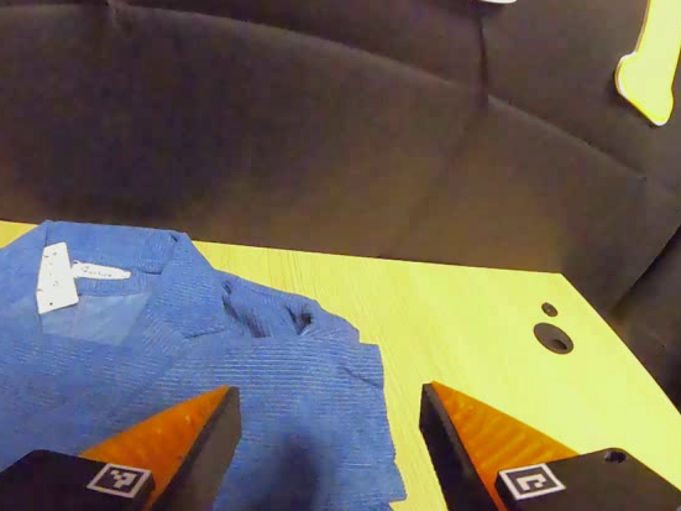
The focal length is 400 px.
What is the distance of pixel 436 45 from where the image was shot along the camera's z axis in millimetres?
281

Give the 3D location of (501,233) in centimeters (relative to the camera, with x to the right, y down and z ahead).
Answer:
(20.0, -3.1, 46.1)

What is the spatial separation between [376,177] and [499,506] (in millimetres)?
350

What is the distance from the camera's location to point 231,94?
11.65 inches

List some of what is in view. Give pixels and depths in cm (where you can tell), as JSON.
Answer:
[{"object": "blue short-sleeved shirt", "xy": [83, 370]}, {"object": "black cloth wall", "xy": [281, 98], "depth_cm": 30.7}, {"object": "wooden table", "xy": [478, 321]}]

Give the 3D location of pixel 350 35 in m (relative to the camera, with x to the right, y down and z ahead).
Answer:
(0.009, -0.199, 0.270)

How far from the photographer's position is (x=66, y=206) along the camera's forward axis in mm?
333

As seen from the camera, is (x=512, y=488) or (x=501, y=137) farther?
(x=501, y=137)

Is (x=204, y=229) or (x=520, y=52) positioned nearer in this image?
(x=520, y=52)

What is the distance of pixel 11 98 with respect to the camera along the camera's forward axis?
0.775 feet

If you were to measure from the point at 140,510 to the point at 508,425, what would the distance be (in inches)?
4.20

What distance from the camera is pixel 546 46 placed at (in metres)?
0.287

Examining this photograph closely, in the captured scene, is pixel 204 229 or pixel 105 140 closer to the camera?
pixel 105 140

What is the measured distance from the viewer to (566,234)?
18.71 inches

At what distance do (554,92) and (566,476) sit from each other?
0.390 metres

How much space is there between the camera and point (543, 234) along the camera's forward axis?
1.542 ft

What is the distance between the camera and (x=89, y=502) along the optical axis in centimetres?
5.2

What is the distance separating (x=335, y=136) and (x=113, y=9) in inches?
9.31
